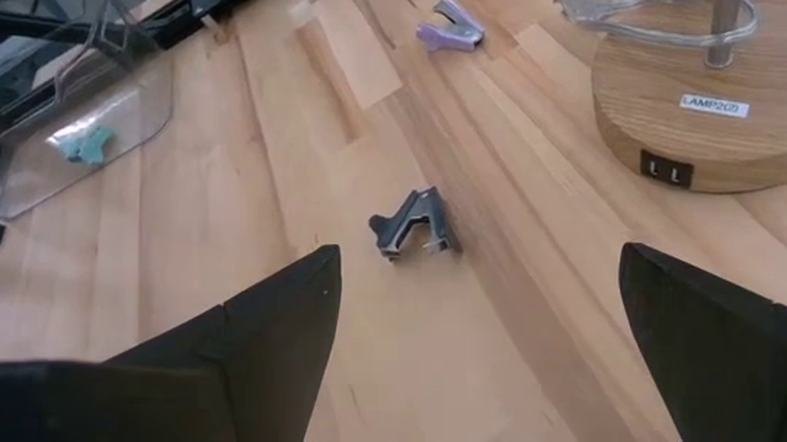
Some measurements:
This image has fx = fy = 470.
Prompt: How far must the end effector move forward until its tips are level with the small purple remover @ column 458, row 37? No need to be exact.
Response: 0.31 metres

